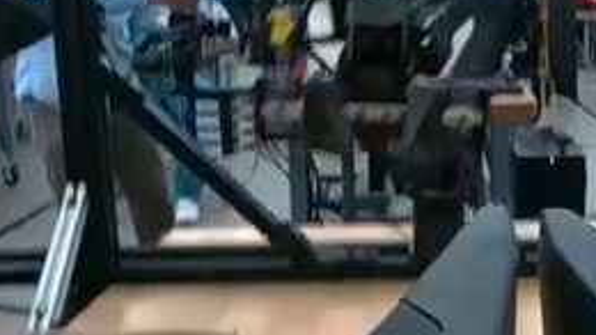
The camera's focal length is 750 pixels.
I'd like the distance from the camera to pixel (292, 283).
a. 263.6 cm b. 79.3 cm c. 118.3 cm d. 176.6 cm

b

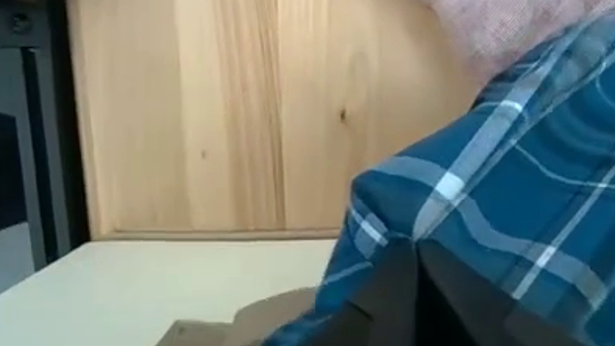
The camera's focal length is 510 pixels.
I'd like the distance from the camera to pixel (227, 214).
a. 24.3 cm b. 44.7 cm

a

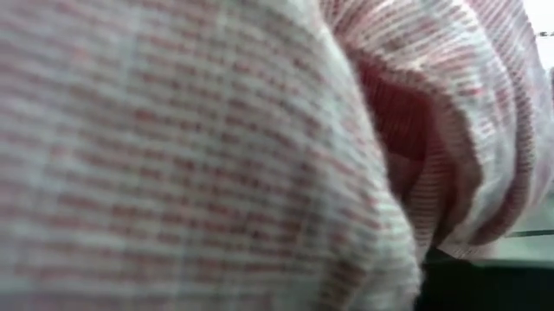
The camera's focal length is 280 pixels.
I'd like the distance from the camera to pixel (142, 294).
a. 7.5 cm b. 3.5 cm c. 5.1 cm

b

